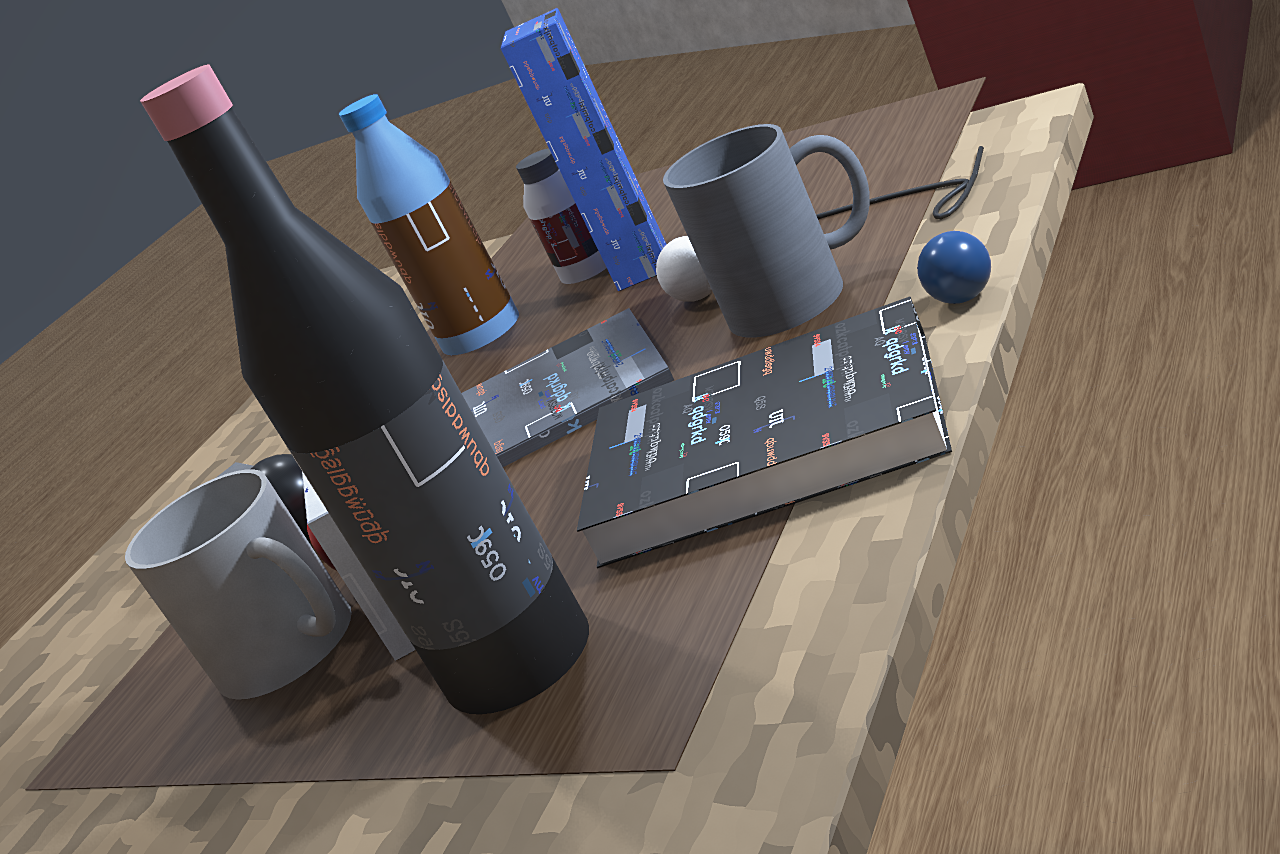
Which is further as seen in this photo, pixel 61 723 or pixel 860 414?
pixel 61 723

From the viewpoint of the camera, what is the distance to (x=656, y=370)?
88.1 cm

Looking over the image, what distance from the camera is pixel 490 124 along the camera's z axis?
5.622 meters

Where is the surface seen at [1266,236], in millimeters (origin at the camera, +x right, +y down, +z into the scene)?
(1077, -327, 2520)

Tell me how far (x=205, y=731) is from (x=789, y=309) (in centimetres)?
40.2

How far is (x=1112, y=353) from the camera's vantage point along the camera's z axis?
7.917 feet

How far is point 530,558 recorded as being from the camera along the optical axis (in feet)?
2.147

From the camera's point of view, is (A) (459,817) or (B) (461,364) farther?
(B) (461,364)

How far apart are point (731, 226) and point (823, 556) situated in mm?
253

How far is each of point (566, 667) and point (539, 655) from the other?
0.017m

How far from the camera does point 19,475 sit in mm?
4378

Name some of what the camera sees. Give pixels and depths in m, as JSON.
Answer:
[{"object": "box", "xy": [584, 147], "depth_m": 0.992}, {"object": "mug", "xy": [763, 226], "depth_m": 0.844}]

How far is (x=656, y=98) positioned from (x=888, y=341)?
430.9 cm

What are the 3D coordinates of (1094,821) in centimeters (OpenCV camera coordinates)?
(50.4, 43.7, 162.5)

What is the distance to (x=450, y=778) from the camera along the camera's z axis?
0.640m

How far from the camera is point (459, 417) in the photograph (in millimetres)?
627

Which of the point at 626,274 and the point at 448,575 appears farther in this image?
the point at 626,274

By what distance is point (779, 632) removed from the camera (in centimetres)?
62.9
